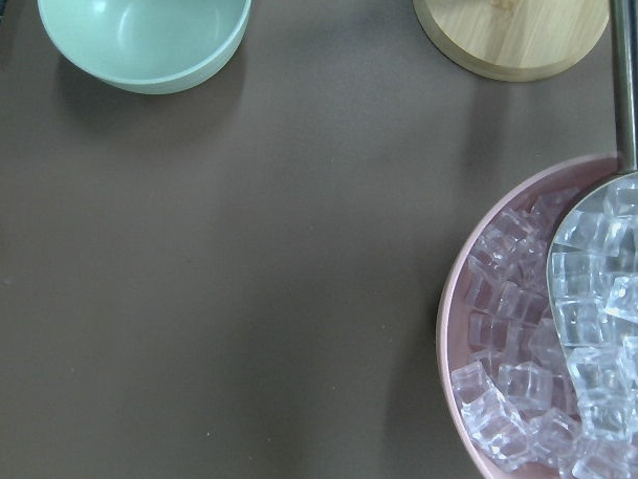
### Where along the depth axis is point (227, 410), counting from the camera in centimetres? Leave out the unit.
32.5

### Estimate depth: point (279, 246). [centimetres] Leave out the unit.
34.0

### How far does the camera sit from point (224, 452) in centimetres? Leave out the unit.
32.1

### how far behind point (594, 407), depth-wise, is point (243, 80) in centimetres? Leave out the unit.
10.9

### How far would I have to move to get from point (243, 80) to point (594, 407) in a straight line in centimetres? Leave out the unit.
30.3

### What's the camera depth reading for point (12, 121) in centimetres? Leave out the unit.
34.9

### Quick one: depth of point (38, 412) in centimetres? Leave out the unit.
32.3

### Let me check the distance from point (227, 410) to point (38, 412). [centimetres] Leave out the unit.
12.7

